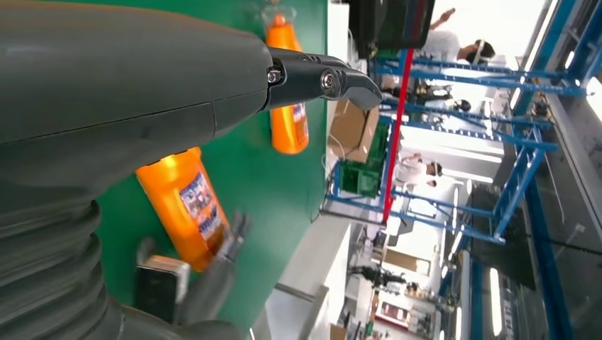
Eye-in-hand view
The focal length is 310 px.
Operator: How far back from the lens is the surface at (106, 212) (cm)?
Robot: approx. 36.2 centimeters
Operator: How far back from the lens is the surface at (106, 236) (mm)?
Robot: approx. 368 millimeters
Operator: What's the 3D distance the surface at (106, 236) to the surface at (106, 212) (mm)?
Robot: approx. 31 millimeters
